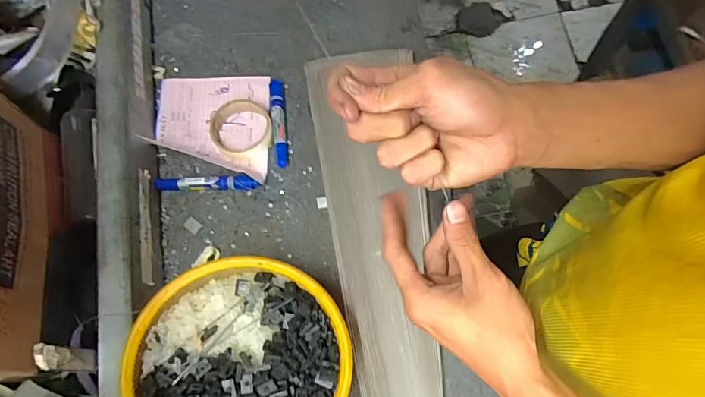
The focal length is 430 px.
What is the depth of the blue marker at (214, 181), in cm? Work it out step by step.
Edge pixels: (156, 183), (259, 182)
True size across the view ≈ 14.3 cm
Apparent size = sqrt((259 - 156)^2 + (183 - 182)^2) = 103 px
Distance from the camera = focal length * true size / apparent size = 430 * 14.3 / 103 = 59.7 cm
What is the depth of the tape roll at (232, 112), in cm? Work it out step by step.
Edge pixels: (209, 127), (271, 127)
True size across the view ≈ 8.8 cm
Apparent size = 271 - 209 = 62 px
Distance from the camera = focal length * true size / apparent size = 430 * 8.8 / 62 = 61.0 cm
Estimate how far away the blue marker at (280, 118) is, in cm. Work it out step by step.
Edge pixels: (276, 79), (282, 168)
True size across the view ≈ 12.7 cm
Apparent size = sqrt((282 - 276)^2 + (168 - 79)^2) = 89 px
Distance from the camera = focal length * true size / apparent size = 430 * 12.7 / 89 = 61.4 cm
